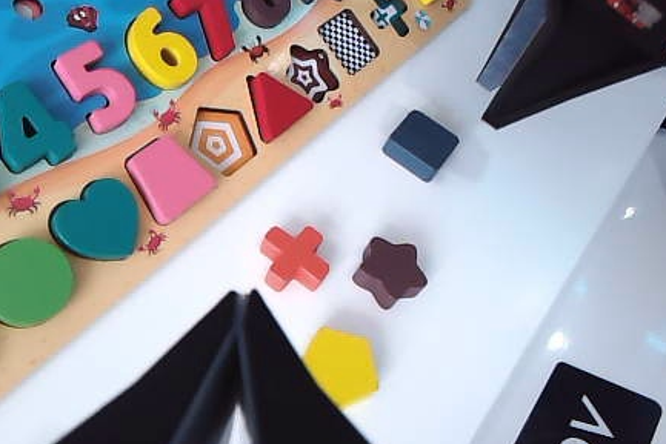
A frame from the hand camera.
20 millimeters wide hole, the star cut-out at pixel [388, 272] pass or not
Answer yes or no. no
What gripper opening do I need for the navy cube at pixel [419, 145], in millimeters? 33 millimeters
